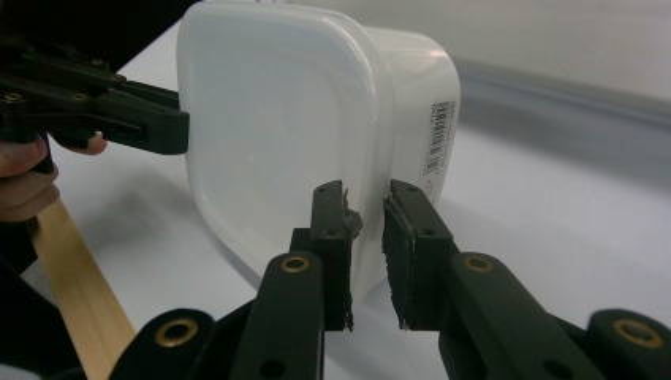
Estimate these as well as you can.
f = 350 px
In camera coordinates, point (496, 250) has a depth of 17 cm.
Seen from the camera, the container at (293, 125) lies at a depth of 13 cm.
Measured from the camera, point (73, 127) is 15 cm away.
